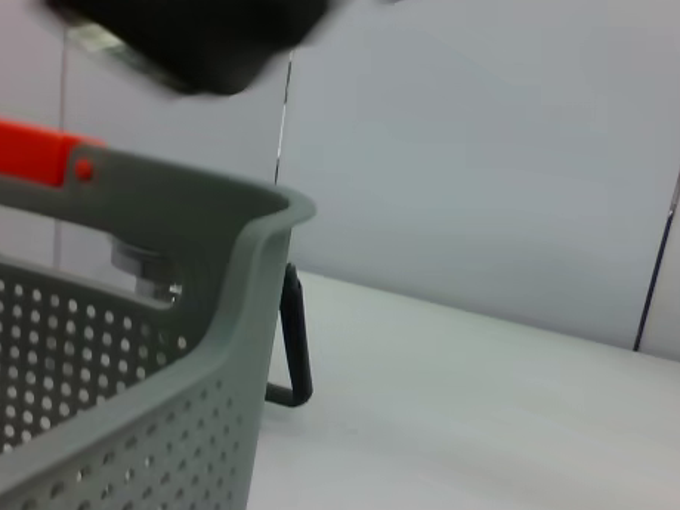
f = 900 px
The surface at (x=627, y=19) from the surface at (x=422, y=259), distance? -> I get 29.3 cm.
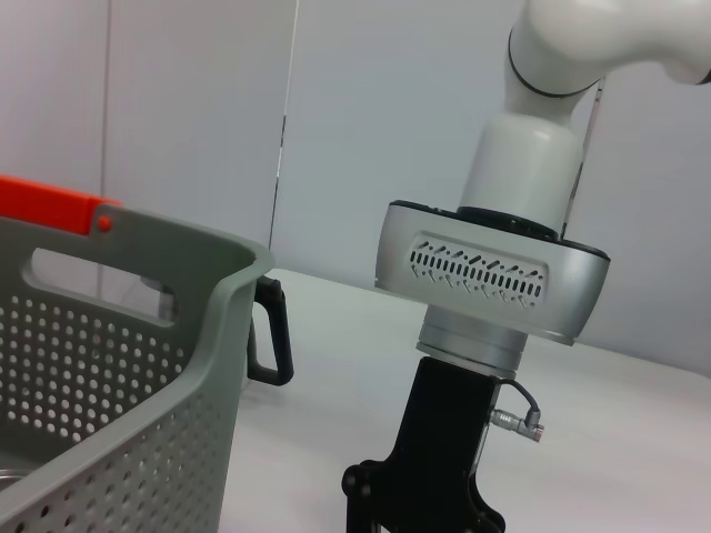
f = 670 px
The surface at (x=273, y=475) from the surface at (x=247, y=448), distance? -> I get 3.8 cm.
